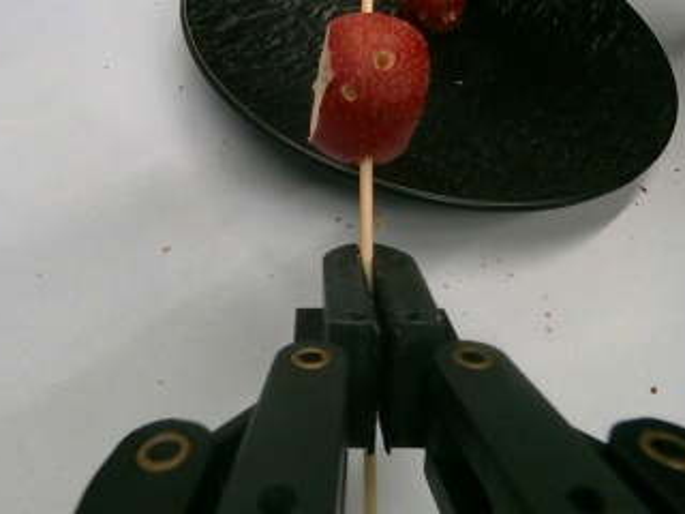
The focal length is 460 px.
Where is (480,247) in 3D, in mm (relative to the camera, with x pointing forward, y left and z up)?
(165, -48, 3)

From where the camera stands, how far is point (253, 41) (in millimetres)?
180

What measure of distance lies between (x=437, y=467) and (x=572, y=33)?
8.85 inches

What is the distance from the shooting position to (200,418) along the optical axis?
0.12 metres

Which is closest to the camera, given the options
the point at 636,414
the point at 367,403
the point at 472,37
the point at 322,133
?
the point at 367,403

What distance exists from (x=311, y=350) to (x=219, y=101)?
141 millimetres

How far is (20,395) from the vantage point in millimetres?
114

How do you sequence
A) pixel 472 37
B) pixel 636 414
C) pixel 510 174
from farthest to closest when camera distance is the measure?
pixel 472 37 → pixel 510 174 → pixel 636 414

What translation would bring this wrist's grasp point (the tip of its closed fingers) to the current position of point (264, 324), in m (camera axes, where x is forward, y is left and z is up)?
(0.023, 0.027, -0.013)

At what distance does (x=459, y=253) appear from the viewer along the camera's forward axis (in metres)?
0.16

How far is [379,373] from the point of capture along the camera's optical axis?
0.08m

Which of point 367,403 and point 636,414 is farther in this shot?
point 636,414

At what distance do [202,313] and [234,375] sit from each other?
21 mm

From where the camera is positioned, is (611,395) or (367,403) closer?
(367,403)

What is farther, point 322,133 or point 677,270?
point 677,270

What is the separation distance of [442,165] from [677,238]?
0.10 metres

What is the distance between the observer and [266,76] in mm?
170

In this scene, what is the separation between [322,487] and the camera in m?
0.05

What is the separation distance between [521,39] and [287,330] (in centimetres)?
18.2

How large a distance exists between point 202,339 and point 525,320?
0.10 m

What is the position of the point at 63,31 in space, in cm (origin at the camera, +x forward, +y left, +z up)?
(18.9, 11.9, 9.7)

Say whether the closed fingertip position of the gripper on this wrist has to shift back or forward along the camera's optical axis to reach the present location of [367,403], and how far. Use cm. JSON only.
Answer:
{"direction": "back", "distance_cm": 3.4}

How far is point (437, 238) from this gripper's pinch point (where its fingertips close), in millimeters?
60

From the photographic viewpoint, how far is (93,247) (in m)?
0.14

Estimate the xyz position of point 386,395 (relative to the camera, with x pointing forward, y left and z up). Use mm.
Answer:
(81, -7, -24)

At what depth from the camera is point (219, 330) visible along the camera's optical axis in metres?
0.13

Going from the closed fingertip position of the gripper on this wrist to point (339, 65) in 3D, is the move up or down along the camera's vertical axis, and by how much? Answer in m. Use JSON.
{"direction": "up", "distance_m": 0.042}
